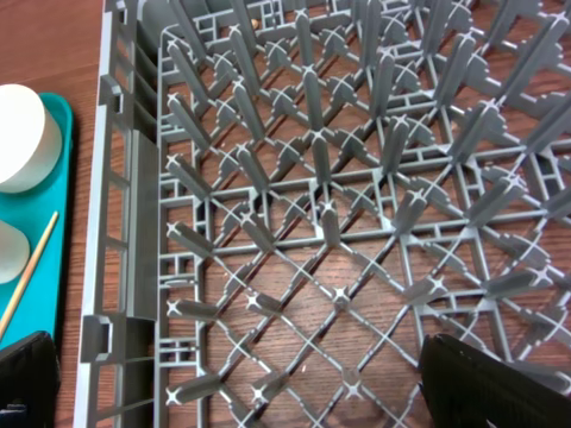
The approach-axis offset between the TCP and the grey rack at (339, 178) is 9.4 in.
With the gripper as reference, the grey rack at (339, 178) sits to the right.
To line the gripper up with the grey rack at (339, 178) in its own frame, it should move 3.3 in right and 1.5 in down.
